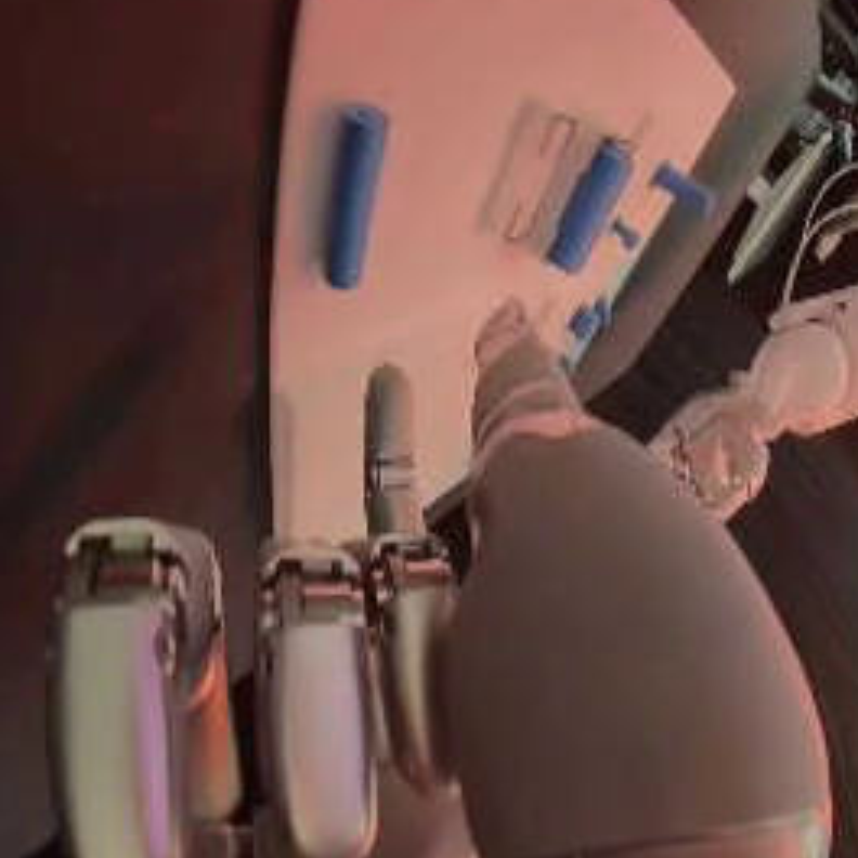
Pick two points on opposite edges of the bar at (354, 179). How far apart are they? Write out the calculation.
True size ≈ 4.8 cm
Opposite edges: (338, 286), (366, 107)
Size in pixels = √((366 - 338)² + (286 - 107)²) = 181 px
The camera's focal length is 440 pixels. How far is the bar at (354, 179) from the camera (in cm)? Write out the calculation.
Depth = focal length · true size / size in pixels = 440 · 4.8 / 181 = 11.7 cm
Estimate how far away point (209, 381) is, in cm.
14.4
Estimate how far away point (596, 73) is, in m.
0.17
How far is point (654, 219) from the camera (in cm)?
35.9
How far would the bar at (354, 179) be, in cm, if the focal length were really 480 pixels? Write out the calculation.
Depth = focal length · true size / size in pixels = 480 · 4.8 / 181 = 12.7 cm
